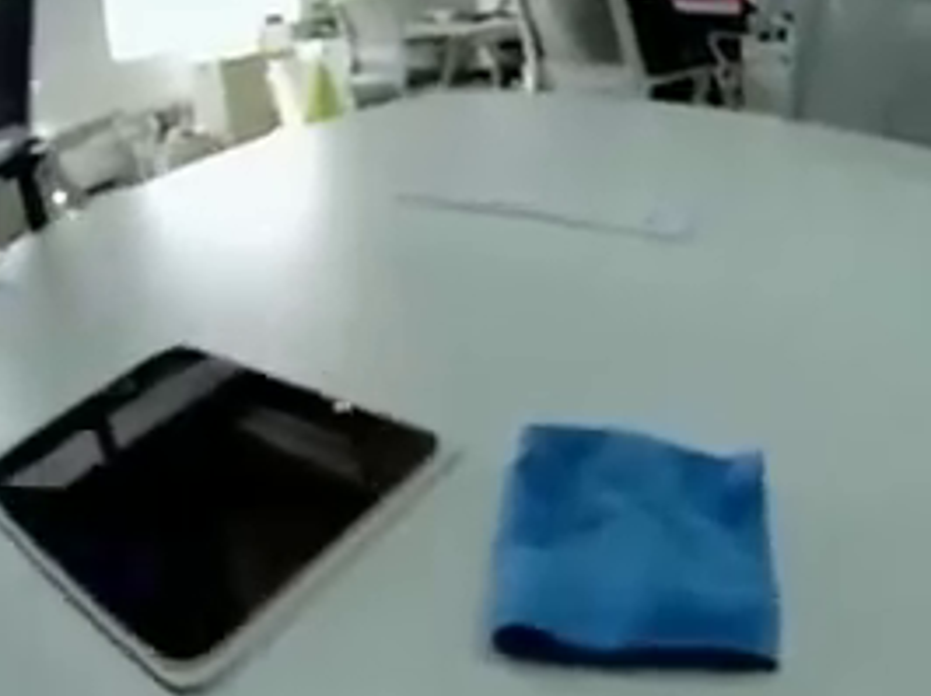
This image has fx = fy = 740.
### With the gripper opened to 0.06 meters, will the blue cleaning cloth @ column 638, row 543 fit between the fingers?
No.

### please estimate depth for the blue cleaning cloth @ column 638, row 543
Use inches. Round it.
~10 inches.

